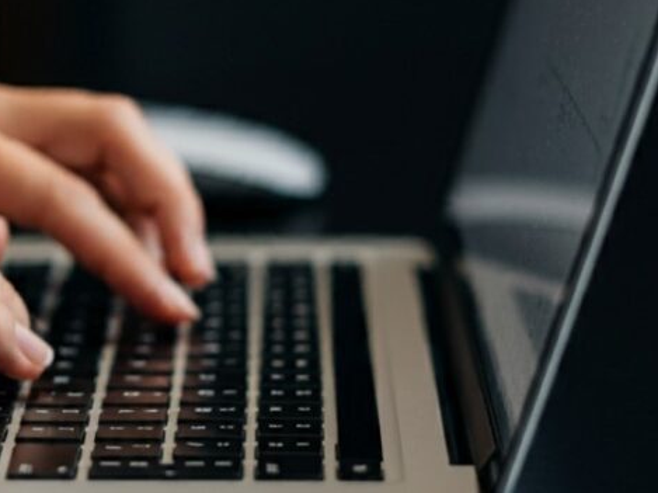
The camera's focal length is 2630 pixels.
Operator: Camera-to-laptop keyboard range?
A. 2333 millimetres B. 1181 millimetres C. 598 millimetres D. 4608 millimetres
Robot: C.
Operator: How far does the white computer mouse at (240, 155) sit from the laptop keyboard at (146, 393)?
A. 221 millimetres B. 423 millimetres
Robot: A.
